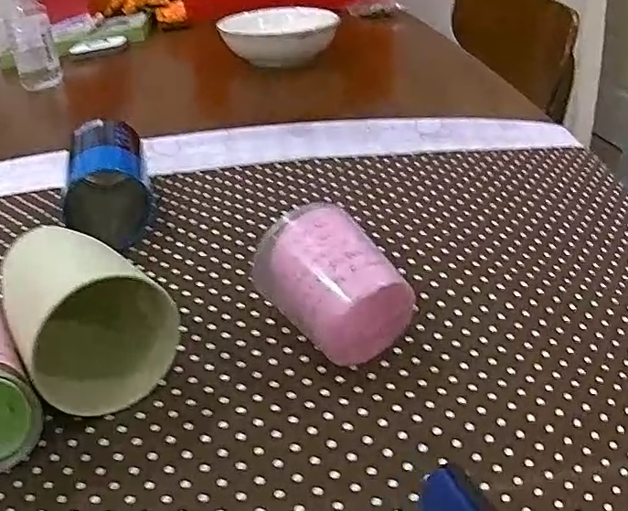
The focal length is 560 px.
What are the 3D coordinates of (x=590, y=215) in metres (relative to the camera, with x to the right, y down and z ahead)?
(0.228, -0.037, 0.423)

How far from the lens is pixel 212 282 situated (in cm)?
36.2

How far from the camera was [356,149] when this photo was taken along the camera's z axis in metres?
0.509

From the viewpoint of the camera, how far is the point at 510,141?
20.65 inches

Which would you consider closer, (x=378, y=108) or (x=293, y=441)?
(x=293, y=441)

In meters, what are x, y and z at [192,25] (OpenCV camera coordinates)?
(-0.219, -0.458, 1.029)

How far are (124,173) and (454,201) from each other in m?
0.250

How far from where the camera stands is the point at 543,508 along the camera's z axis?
22.6 centimetres

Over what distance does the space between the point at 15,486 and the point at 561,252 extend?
37.7 cm

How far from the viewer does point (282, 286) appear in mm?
294

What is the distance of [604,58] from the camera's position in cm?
217.2

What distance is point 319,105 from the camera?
1.996 feet

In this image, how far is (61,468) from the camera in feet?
0.803

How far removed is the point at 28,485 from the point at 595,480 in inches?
11.09

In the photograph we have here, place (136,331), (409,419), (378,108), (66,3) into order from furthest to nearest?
(66,3) > (378,108) > (136,331) > (409,419)

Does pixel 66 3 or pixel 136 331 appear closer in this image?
pixel 136 331

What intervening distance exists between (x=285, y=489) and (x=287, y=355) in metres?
0.085

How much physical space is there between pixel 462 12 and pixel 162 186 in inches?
35.39

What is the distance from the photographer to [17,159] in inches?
21.43

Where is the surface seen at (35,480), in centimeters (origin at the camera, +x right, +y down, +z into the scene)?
(-13.5, 11.1, 23.7)

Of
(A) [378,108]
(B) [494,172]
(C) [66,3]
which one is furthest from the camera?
(C) [66,3]

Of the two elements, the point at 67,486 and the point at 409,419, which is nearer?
the point at 67,486

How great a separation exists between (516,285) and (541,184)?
0.152 m
